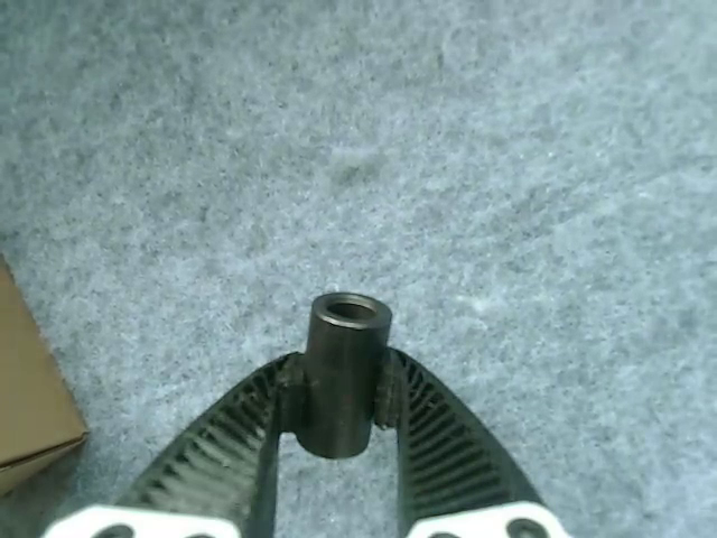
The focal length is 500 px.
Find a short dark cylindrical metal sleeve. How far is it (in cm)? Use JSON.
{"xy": [350, 325], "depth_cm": 10.3}
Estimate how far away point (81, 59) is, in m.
0.182
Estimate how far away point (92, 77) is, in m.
0.181
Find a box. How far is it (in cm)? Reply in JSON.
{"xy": [40, 420], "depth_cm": 15.7}
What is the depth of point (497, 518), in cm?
7.4
